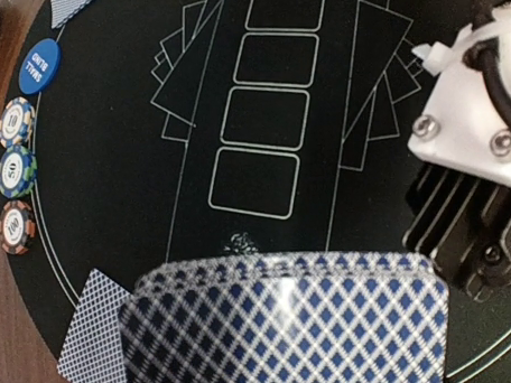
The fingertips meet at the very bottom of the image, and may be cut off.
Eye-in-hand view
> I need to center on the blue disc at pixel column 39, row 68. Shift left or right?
Left, I think.
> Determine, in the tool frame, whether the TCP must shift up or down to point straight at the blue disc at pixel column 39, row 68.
Move up.
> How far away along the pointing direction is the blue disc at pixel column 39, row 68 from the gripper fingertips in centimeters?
About 19.4 centimetres along the axis.
